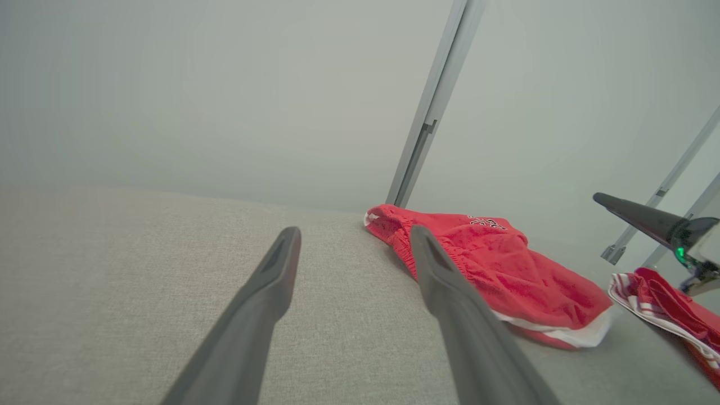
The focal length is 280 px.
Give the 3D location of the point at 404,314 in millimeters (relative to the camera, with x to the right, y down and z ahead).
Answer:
(40, 91, 254)

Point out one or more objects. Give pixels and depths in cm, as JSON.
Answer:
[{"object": "garment", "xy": [506, 270], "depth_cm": 33.9}]

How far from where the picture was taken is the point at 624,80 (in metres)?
0.712

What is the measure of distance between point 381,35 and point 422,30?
91mm

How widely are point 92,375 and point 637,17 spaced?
44.59 inches

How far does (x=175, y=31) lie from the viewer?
453mm

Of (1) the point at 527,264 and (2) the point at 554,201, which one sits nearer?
(1) the point at 527,264

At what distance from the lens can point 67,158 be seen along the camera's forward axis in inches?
19.85

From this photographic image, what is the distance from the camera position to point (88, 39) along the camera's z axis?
1.391 feet

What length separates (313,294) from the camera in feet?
0.819

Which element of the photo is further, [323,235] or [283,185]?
[283,185]

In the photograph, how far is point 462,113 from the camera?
67.7cm

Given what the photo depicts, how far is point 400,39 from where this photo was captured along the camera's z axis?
1.834 feet

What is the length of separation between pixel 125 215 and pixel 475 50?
2.319 feet

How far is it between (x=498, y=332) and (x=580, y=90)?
0.914 m

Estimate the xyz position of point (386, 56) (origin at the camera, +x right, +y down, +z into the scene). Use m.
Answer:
(0.053, -0.331, 0.568)

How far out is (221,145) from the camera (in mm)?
568

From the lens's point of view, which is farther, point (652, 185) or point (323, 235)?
point (652, 185)
